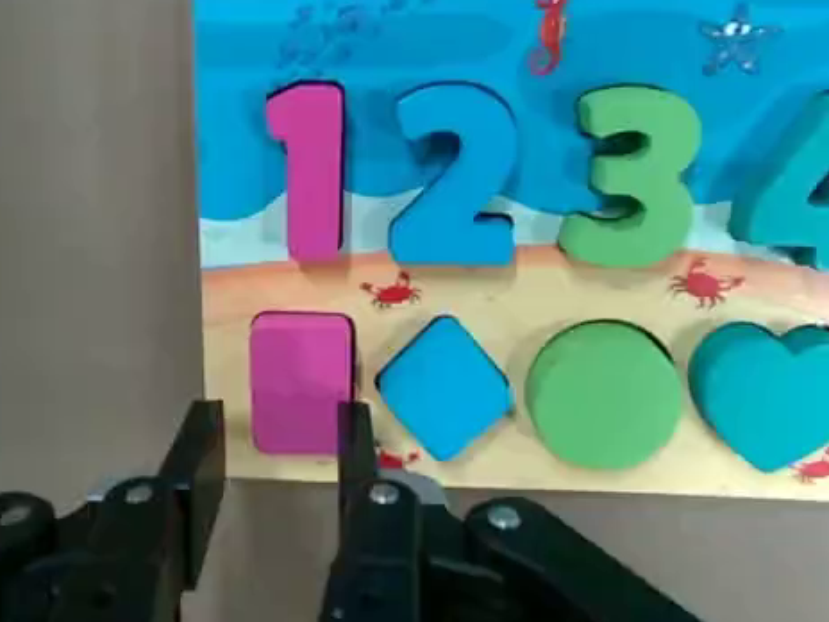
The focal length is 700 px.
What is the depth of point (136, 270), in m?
0.166
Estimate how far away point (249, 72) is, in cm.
15.0
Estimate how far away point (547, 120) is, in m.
0.148
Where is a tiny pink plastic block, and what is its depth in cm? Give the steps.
Location: (299, 351)
Edge pixels: (251, 383), (351, 383)
Span in the image = 351 − 251 = 100 px
True span ≈ 2.3 cm
Depth = focal length × true span ÷ span in the image = 700 × 2.3 ÷ 100 = 16.1 cm
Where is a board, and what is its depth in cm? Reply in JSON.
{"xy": [540, 38], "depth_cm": 14.5}
